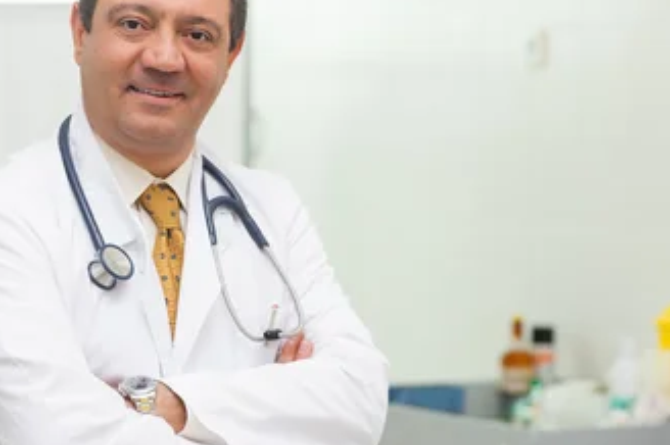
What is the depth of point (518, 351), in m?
3.830
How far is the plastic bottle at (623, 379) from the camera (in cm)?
352.7
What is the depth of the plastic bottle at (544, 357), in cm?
381.9
